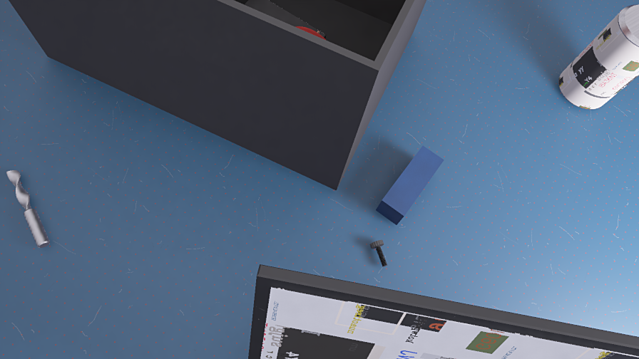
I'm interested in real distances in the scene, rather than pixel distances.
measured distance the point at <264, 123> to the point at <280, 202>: 0.10 metres
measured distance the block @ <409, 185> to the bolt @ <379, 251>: 0.08 metres
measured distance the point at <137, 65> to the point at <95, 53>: 0.06 metres
